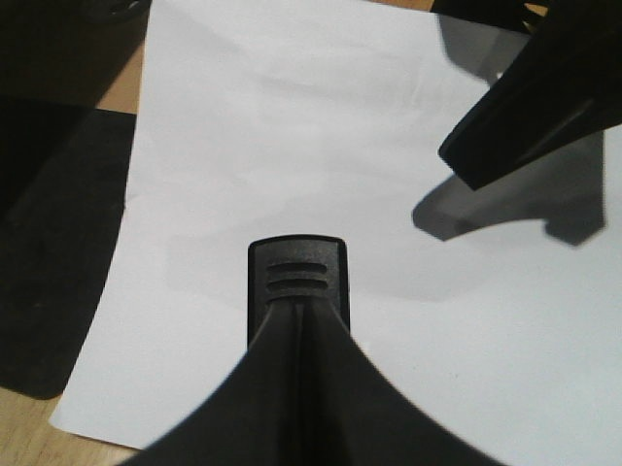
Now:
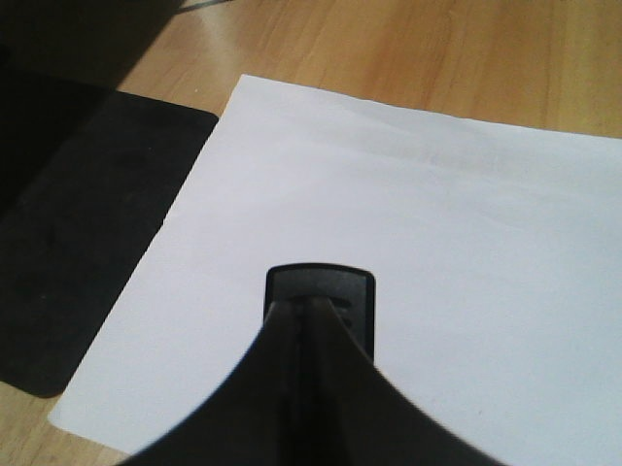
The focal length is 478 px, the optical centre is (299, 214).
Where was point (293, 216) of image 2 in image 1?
[272, 211]
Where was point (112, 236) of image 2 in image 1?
[100, 244]
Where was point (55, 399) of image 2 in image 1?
[55, 400]
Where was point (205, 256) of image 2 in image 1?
[191, 255]
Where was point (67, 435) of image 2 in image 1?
[68, 435]
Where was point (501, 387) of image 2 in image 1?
[472, 349]
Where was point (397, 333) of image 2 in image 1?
[376, 309]
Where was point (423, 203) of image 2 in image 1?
[392, 190]
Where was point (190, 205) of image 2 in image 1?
[174, 209]
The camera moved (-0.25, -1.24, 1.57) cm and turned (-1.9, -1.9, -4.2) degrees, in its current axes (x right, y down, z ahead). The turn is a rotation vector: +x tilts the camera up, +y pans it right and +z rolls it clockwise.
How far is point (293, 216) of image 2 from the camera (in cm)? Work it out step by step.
Match in image 1: (272, 211)
Lens distortion: small
With the camera's turn undone = (272, 211) rotated by (1.9, 1.9, 4.2) degrees = (289, 194)
Shift in y = 194 - 216 = -22 px
Pixels from centre = 194 - 214 = -20 px
Depth = (focal length × move down - pixels from centre × move ahead) / shift = (478 × (-1.24) - (-20) × 1.57) / (-22) = (-592.72 - (-31.4)) / (-22) = -561.32 / (-22) = 25.5 cm
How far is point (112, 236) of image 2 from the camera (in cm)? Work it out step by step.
Match in image 1: (100, 244)
Lens distortion: small
With the camera's turn undone = (100, 244) rotated by (1.9, 1.9, 4.2) degrees = (117, 214)
Shift in y = 214 - 236 = -22 px
Pixels from centre = 214 - 214 = 0 px
Depth = (focal length × move down - pixels from centre × move ahead) / shift = (478 × (-1.24) - 0 × 1.57) / (-22) = (-592.72 - 0) / (-22) = -592.72 / (-22) = 26.9 cm
